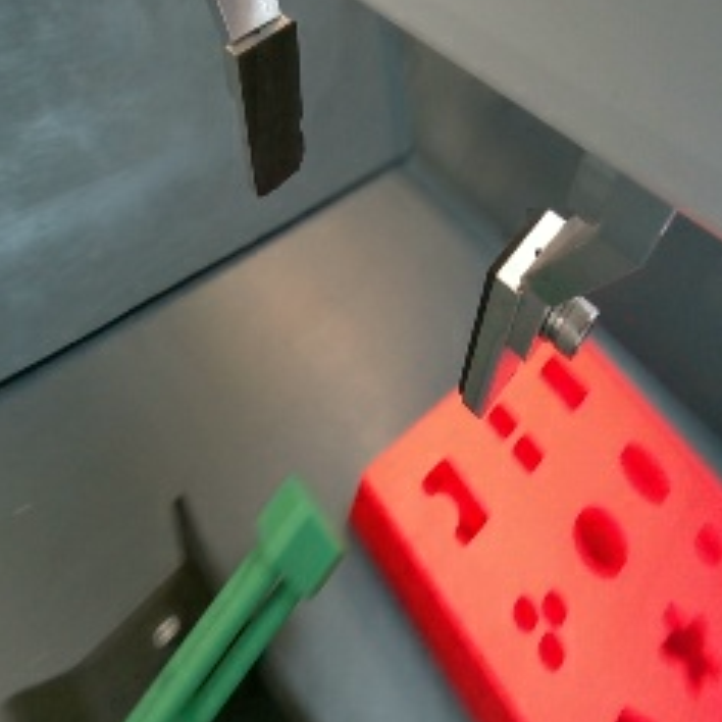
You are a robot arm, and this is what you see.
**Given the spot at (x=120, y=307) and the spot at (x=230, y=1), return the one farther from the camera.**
spot at (x=120, y=307)

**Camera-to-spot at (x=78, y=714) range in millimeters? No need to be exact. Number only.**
250

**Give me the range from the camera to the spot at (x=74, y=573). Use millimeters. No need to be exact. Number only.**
293

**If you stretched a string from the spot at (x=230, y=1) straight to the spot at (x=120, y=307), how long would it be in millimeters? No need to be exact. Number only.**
311

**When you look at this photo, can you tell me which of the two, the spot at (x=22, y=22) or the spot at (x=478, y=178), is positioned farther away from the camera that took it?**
spot at (x=478, y=178)

